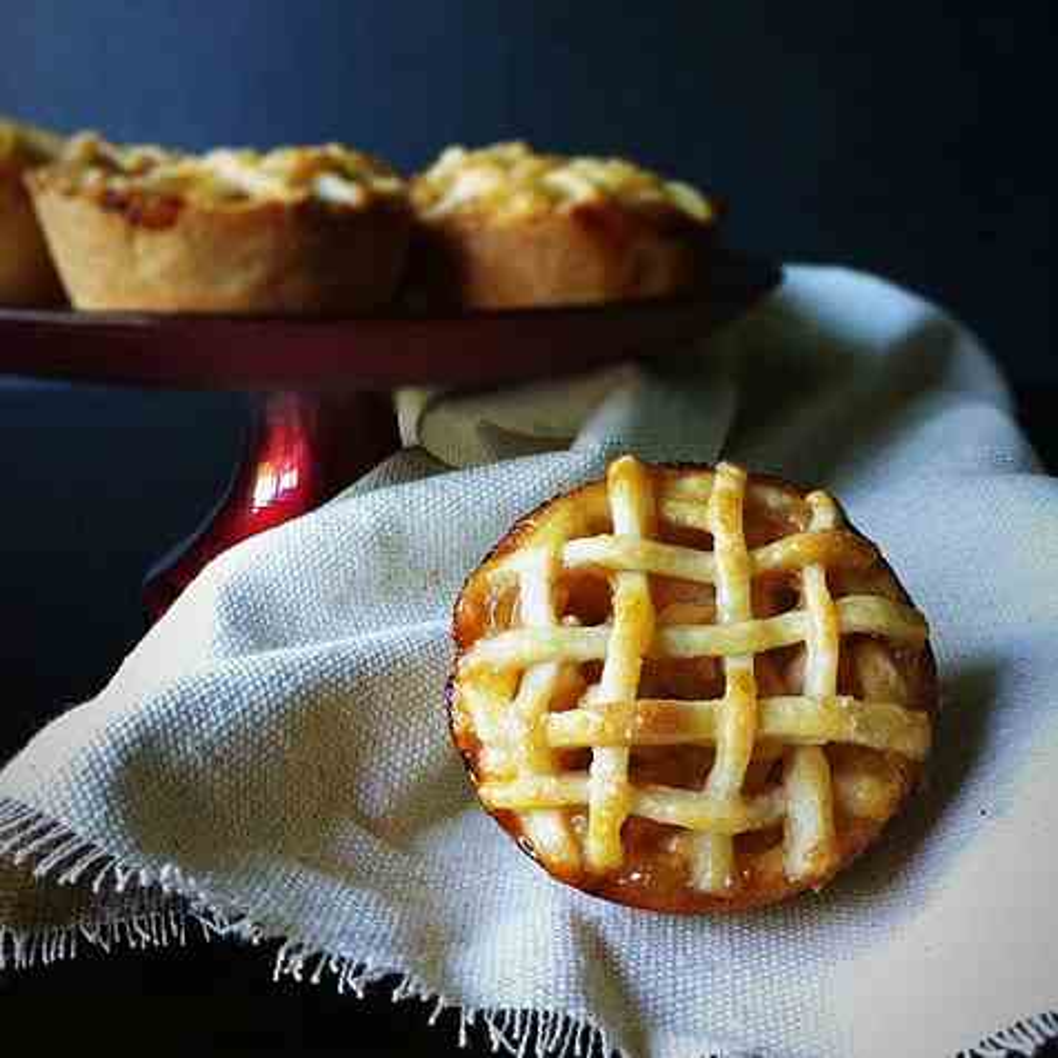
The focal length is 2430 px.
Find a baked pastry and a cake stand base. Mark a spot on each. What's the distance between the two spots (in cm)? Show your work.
Baked pastry: pixel (690, 687), depth ≈ 40.6 cm
Cake stand base: pixel (283, 474), depth ≈ 53.0 cm
Difference across the image ≈ 8.9 cm
Depth difference = 53.0 - 40.6 = 12.4 cm
Total distance = sqrt(difference across the image^2 + depth difference^2) = sqrt(8.9^2 + 12.4^2) = 15.3 cm
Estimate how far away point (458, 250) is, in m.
0.63
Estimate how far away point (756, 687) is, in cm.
39.8
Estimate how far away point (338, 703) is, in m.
0.43
